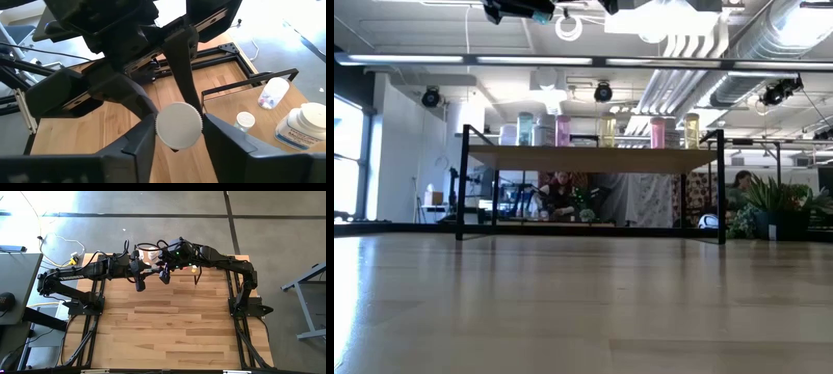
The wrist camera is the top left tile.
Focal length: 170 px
Looking down the gripper's axis, the fingertips are behind the large white bottle at 306,124 by 9.6 centimetres.
To center on the large white bottle at 306,124, the arm must translate right.
